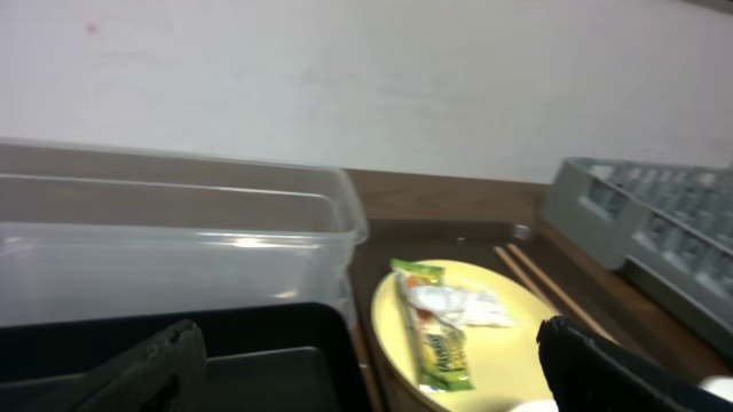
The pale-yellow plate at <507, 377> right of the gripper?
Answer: yes
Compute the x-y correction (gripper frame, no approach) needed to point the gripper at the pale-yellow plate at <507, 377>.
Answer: right: 114 mm, down: 187 mm
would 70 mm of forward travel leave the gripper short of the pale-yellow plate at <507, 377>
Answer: yes
